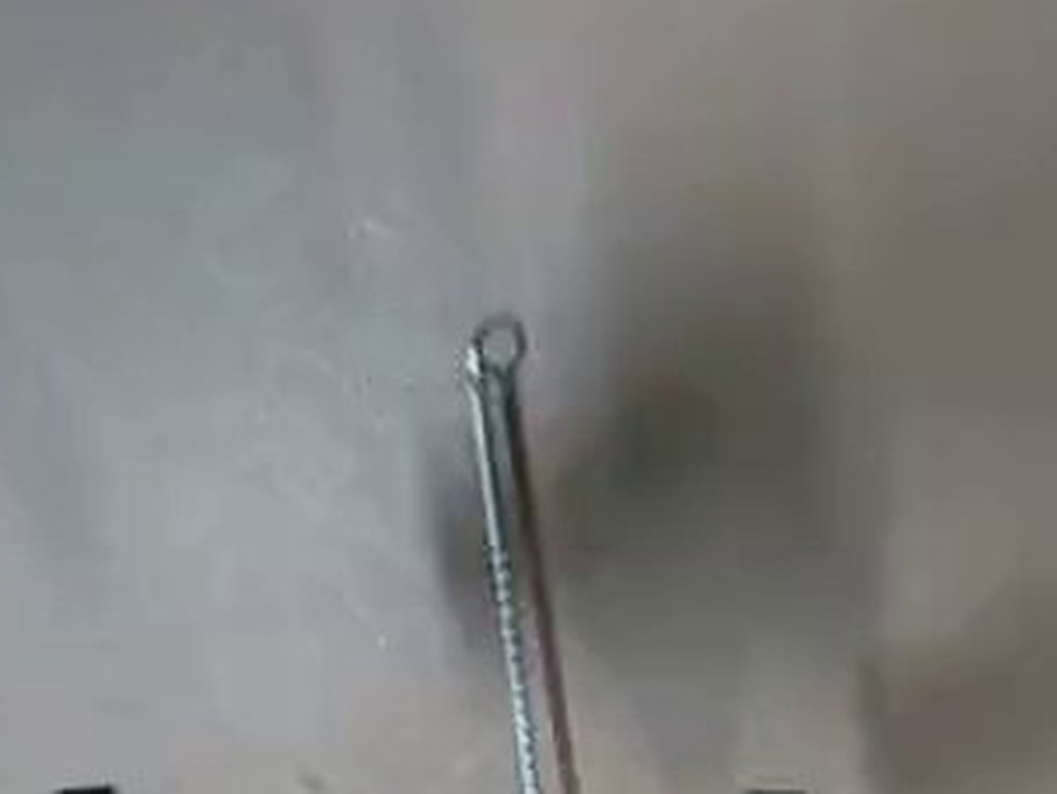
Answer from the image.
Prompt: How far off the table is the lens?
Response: The lens's height over the table is 0.137 meters.

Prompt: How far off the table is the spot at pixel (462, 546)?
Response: Relative to the table, the height of the spot at pixel (462, 546) is 0.000 meters.

